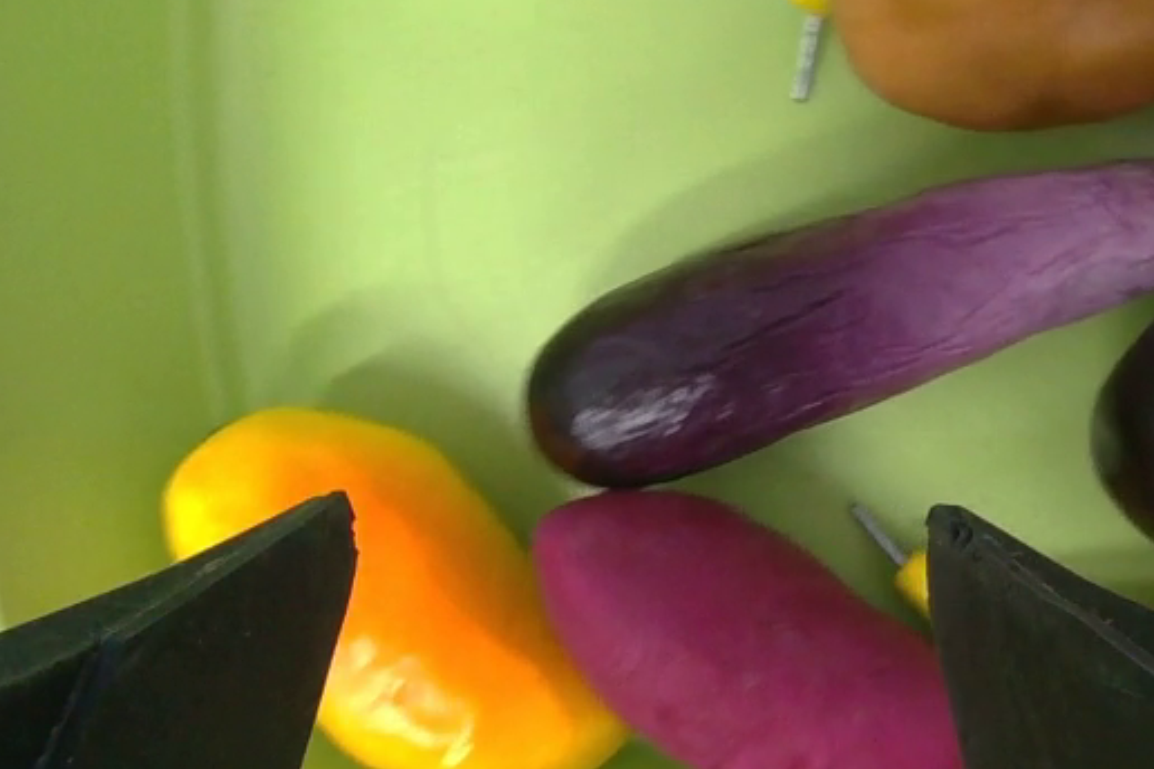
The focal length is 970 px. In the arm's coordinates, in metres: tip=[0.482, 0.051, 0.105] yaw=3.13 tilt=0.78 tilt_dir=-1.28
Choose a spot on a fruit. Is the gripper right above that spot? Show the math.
Fruit: pixel (459, 709)
Going straight down, the gripper lands at: (713, 458)
Error right in the picture ≈ -0.052 m
Error up in the picture ≈ -0.056 m
Picture right, in the arm's axes = (cos(yaw), sin(yaw)) = (cos(3.13), sin(3.13)) = (-1.000, 0.012)
Picture up, in the arm's axes = (-sin(yaw), cos(yaw)) = (-0.012, -1.000)
Move = error right × picture right + error up × picture up = -0.052 × (-1.000, 0.012) + (-0.056) × (-0.012, -1.000) = (0.053, 0.055) m
Target = tip + move = (0.482, 0.051) + (0.053, 0.055) = (0.535, 0.106) m
Length of the move = √(0.053² + 0.055²) = 0.076 m
Lined up (within 0.02 m)? 0.076 ≥ 0.02, so no
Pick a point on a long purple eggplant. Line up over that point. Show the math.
Long purple eggplant: pixel (774, 334)
Going straight down, the gripper lands at: (713, 458)
Error right in the picture ≈ 0.013 m
Error up in the picture ≈ 0.026 m
Picture right, in the arm's axes = (cos(yaw), sin(yaw)) = (cos(3.13), sin(3.13)) = (-1.000, 0.012)
Picture up, in the arm's axes = (-sin(yaw), cos(yaw)) = (-0.012, -1.000)
Move = error right × picture right + error up × picture up = 0.013 × (-1.000, 0.012) + 0.026 × (-0.012, -1.000) = (-0.013, -0.026) m
Target = tip + move = (0.482, 0.051) + (-0.013, -0.026) = (0.469, 0.025) m
Length of the move = √((-0.013)² + (-0.026)²) = 0.029 m
Already lined up (within 0.02 m)? 0.029 ≥ 0.02, so no
